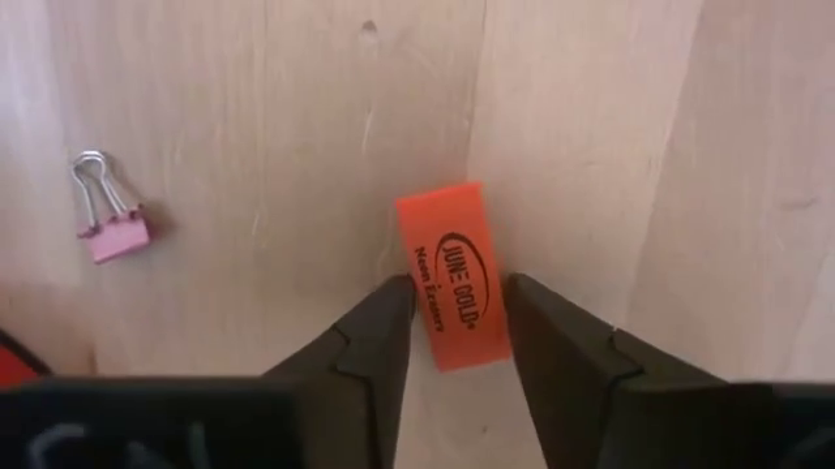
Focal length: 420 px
If a sheet were pulled sideways across the picture so it covered the orange-red eraser at pixel 450,267 before the pink binder clip at pixel 107,224, which side would it come from, right or left?
A: right B: left
A
If the camera rolled a full turn around its lens axis, which side of the image would the pink binder clip at pixel 107,224 be on, right or left?
A: right B: left
B
